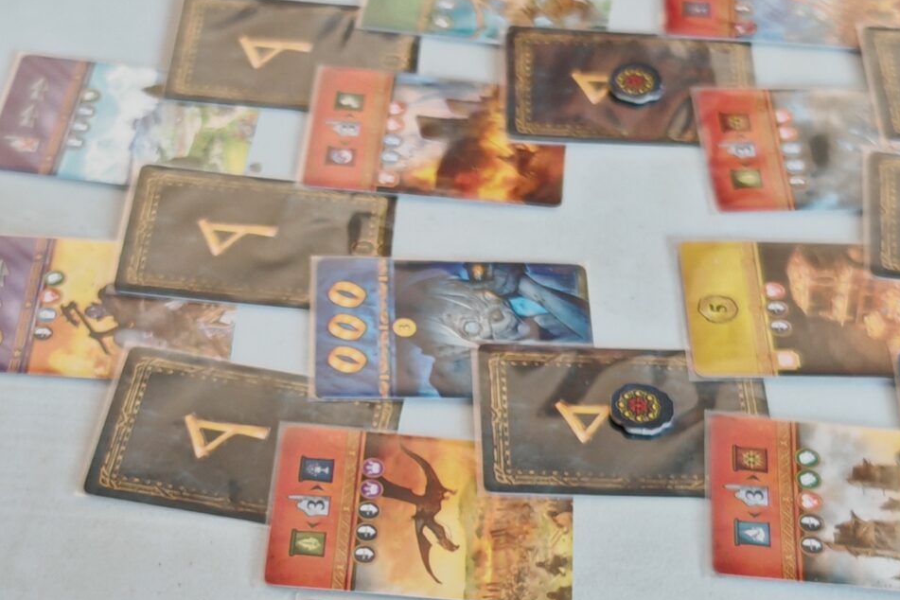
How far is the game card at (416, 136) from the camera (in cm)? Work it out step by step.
Endpoints: (307, 128), (564, 150)
Real span ~ 8.2 cm
Span in the image = sqrt((564 - 307)**2 + (150 - 128)**2) = 258 px
Focal length ~ 1890 px
Depth = focal length * real span / span in the image = 1890 * 8.2 / 258 = 60.1 cm
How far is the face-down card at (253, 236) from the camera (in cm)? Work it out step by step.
Endpoints: (127, 219), (390, 253)
Real span ~ 6.7 cm
Span in the image = sqrt((390 - 127)**2 + (253 - 219)**2) = 265 px
Depth = focal length * real span / span in the image = 1890 * 6.7 / 265 = 47.8 cm
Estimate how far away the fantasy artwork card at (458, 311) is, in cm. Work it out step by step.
Endpoints: (312, 330), (591, 330)
Real span ~ 6.8 cm
Span in the image = 591 - 312 = 279 px
Depth = focal length * real span / span in the image = 1890 * 6.8 / 279 = 46.1 cm
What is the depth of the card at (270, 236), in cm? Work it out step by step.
Endpoints: (127, 219), (391, 252)
Real span ~ 6.7 cm
Span in the image = sqrt((391 - 127)**2 + (252 - 219)**2) = 266 px
Depth = focal length * real span / span in the image = 1890 * 6.7 / 266 = 47.6 cm
